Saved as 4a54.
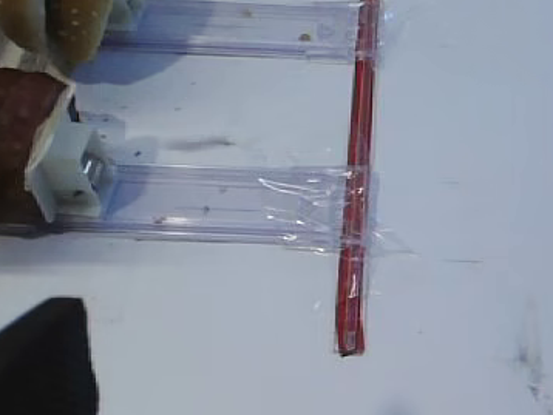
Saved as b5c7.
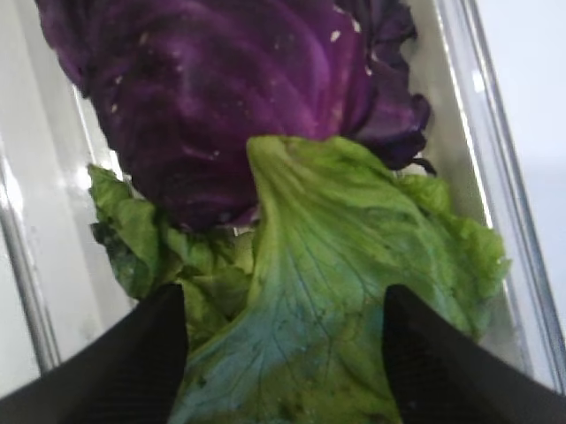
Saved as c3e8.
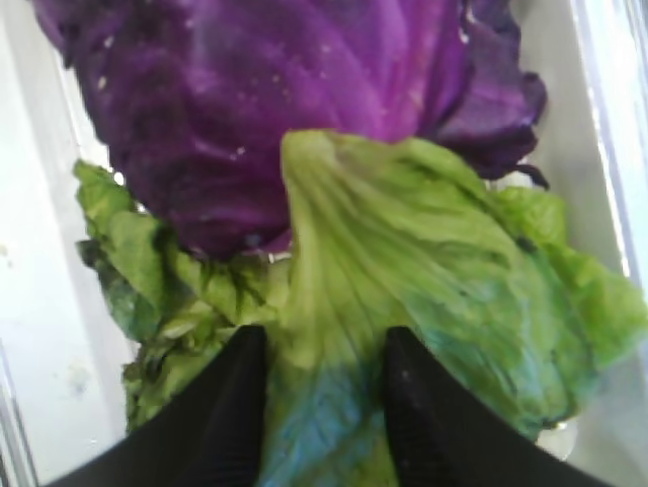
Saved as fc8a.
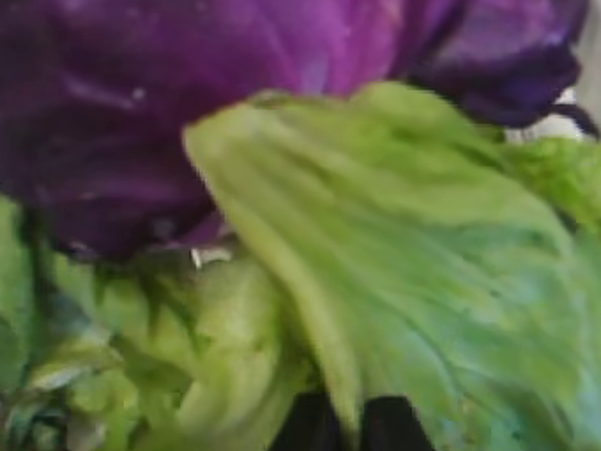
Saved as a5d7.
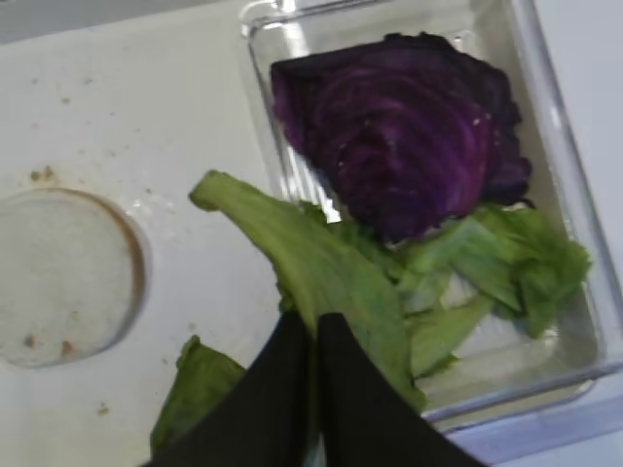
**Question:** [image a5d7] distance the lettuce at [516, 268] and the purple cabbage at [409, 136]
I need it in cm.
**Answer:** 9.2 cm

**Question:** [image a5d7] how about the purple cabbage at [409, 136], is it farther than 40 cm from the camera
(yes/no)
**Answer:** No

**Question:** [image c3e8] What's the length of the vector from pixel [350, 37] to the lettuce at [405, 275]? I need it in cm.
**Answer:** 4.9 cm

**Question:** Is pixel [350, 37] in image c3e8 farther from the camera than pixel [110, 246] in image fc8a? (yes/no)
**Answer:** No

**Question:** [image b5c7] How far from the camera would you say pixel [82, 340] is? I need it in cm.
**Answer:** 16.4 cm

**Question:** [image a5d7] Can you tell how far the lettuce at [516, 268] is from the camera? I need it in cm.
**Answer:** 24.7 cm

